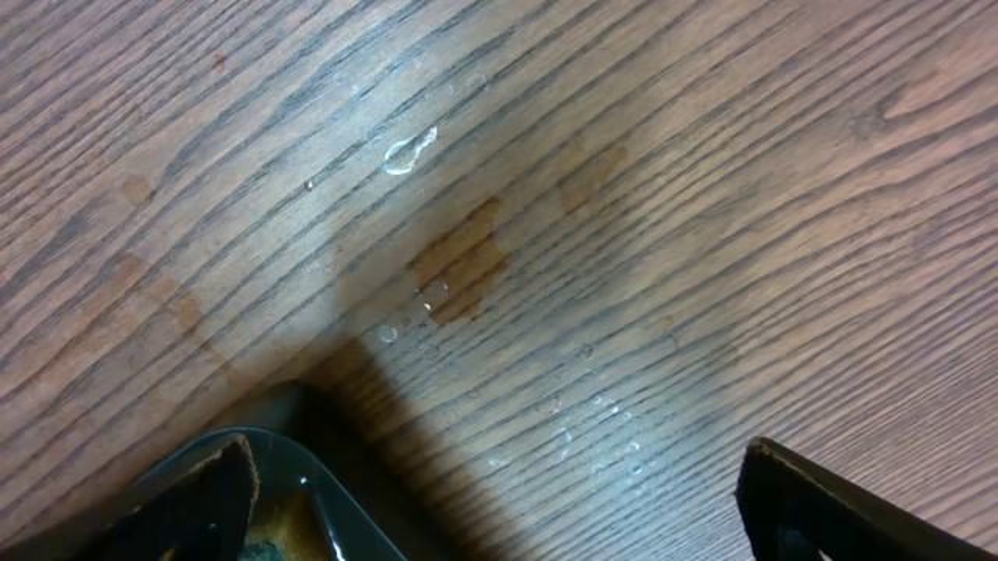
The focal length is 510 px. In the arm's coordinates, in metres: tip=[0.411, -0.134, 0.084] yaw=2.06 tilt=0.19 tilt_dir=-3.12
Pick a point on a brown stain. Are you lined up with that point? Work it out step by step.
Brown stain: at (460, 267)
Spot straight below the gripper: (473, 313)
Offset right in the image: about -0.004 m
Offset up in the image: about 0.017 m
Image right, in the arm's axes = (cos(yaw), sin(yaw)) = (cos(2.06), sin(2.06)) = (-0.470, 0.883)
Image up, in the arm's axes = (-sin(yaw), cos(yaw)) = (-0.883, -0.470)
Move = offset right * image right + offset up * image up = -0.004 * (-0.470, 0.883) + 0.017 * (-0.883, -0.470) = (-0.013, -0.012) m
Goal = tip + move = (0.411, -0.134) + (-0.013, -0.012) = (0.398, -0.146) m
Length of the move = sqrt((-0.013)^2 + (-0.012)^2) = 0.018 m
Lined up (within 0.02 m)? 0.018 < 0.02, so yes
